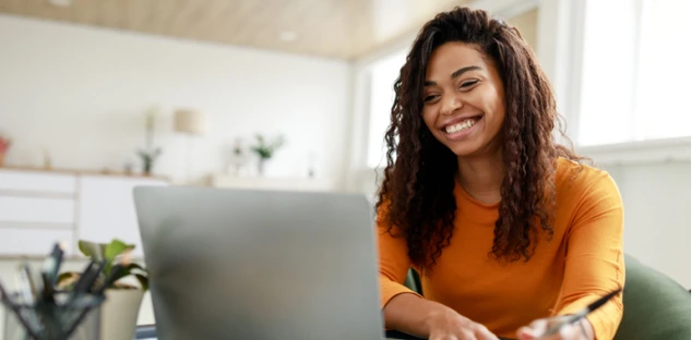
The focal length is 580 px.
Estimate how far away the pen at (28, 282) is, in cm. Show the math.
Edge pixels: (21, 263), (32, 303)
Actual size parallel to the image plane ≈ 4.9 cm
Size in the image = √((32 - 21)² + (303 - 263)²) = 41 px
Depth = focal length × actual size / size in the image = 580 × 4.9 / 41 = 69.3 cm
